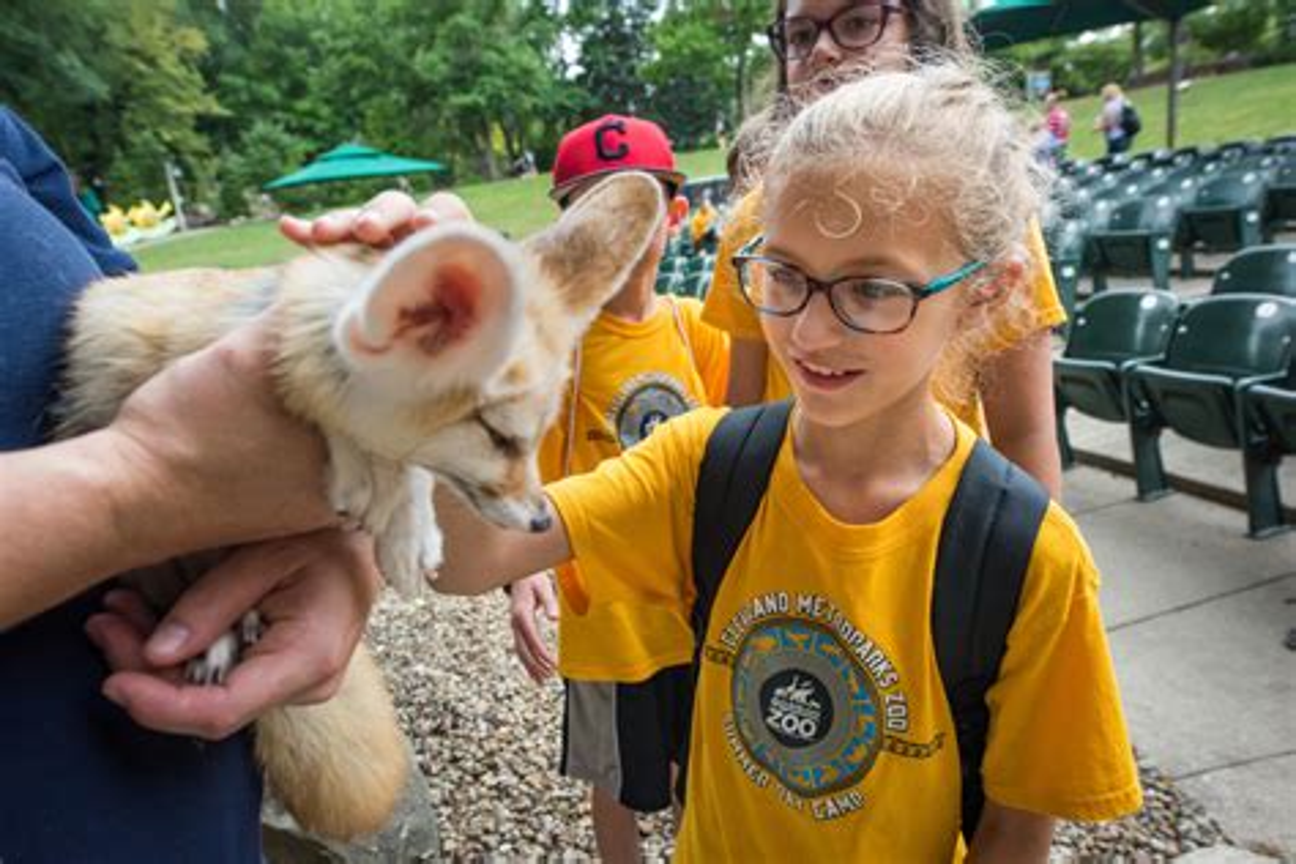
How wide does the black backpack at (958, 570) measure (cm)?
Maybe 32.1 cm.
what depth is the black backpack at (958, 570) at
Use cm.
Looks like 73.8 cm.
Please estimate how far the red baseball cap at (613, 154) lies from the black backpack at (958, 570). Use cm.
About 78.3 cm.
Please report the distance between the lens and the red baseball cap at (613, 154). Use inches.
52.4 in.
